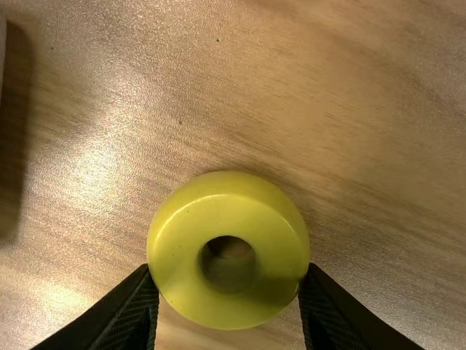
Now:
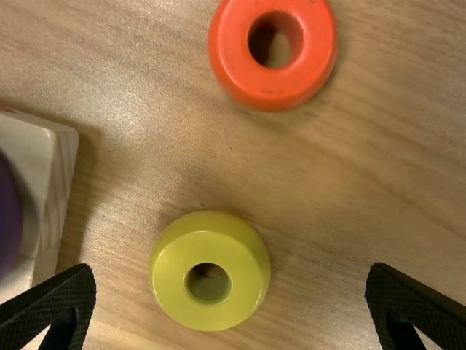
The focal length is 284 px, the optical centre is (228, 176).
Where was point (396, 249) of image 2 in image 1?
[437, 180]
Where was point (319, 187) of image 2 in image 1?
[337, 95]
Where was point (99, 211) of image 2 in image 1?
[45, 135]
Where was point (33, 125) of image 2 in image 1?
out of view
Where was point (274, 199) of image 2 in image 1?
[276, 112]
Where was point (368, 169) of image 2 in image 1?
[405, 68]
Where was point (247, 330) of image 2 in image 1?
hidden
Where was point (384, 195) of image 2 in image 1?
[425, 105]
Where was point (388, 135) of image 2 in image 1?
[436, 15]
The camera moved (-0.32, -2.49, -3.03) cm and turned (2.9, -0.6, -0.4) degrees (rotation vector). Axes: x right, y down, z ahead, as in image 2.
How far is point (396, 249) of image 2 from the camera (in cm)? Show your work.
Match in image 1: (437, 180)
Lens distortion: small
With the camera's turn undone = (437, 180) rotated by (-2.9, 0.6, 0.4) degrees = (442, 196)
Shift in y = 196 - 249 = -53 px
Pixels from centre = 196 - 176 = 20 px
Depth = (focal length · move down - pixels from centre · move ahead) / shift = (284 · (-2.49) - 20 · (-3.03)) / (-53) = (-707.16 - (-60.6)) / (-53) = -646.56 / (-53) = 12.2 cm
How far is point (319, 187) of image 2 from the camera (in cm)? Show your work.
Match in image 1: (337, 95)
Lens distortion: small
With the camera's turn undone = (337, 95) rotated by (-2.9, 0.6, 0.4) degrees = (339, 111)
Shift in y = 111 - 187 = -76 px
Pixels from centre = 111 - 176 = -65 px
Depth = (focal length · move down - pixels from centre · move ahead) / shift = (284 · (-2.49) - (-65) · (-3.03)) / (-76) = (-707.16 - 196.95) / (-76) = -904.11 / (-76) = 11.9 cm
